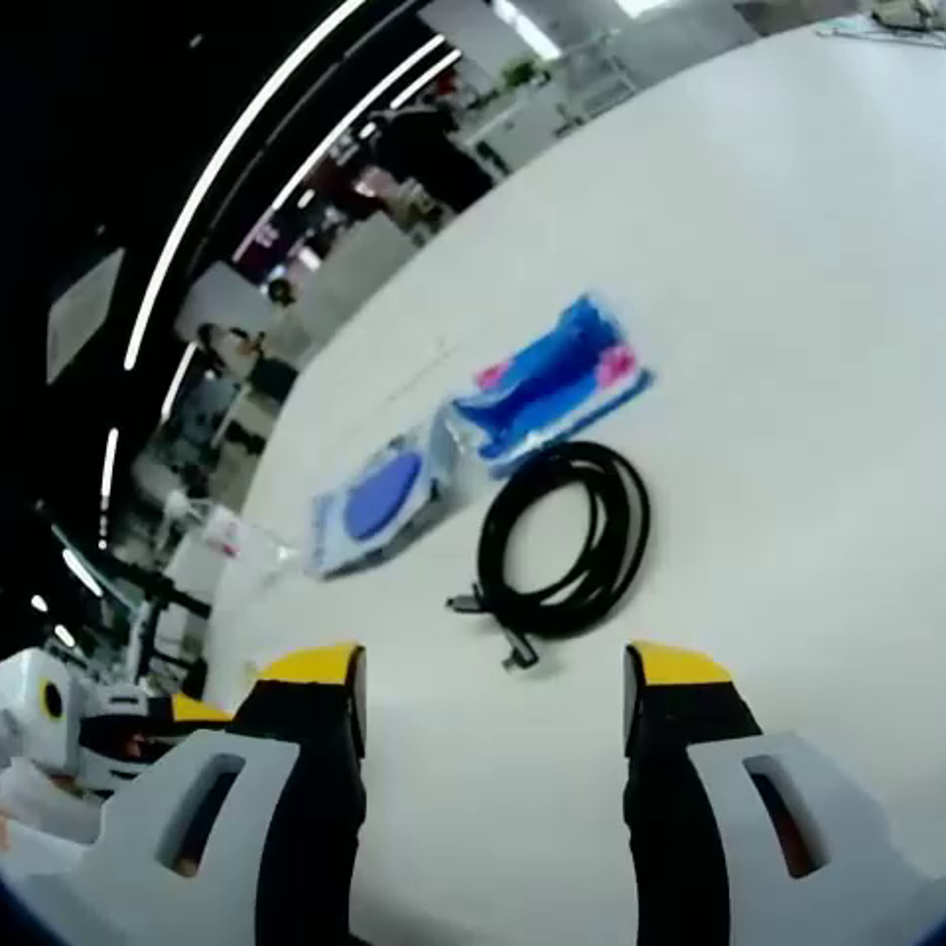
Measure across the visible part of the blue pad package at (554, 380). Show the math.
True size ≈ 12.2 cm
Edge pixels: (475, 431), (623, 336)
Size in pixels = √((623 - 475)² + (431 - 336)²) = 176 px
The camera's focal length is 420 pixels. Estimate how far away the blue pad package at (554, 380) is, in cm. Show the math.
Distance = focal length × true size / size in pixels = 420 × 12.2 / 176 = 29.1 cm
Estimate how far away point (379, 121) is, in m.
1.910
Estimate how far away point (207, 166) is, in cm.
267.0
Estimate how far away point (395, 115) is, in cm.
187.1
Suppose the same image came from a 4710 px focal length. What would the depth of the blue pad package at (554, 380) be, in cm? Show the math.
Distance = focal length × true size / size in pixels = 4710 × 12.2 / 176 = 326.5 cm
